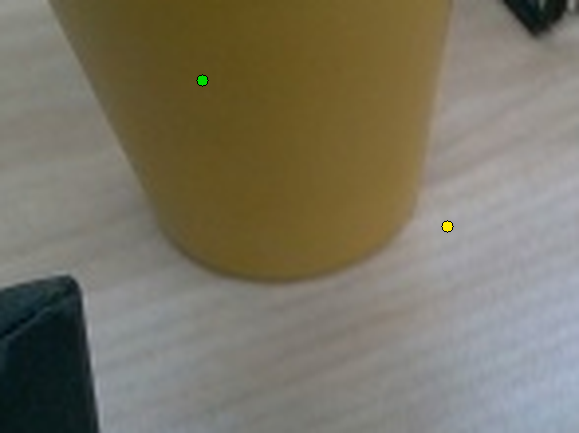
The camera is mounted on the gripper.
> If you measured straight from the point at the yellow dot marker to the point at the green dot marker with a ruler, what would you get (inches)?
Estimated: 2.9 inches.
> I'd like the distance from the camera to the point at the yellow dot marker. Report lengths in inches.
It's 7.4 inches away.
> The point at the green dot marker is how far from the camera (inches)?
I'd say 5.4 inches.
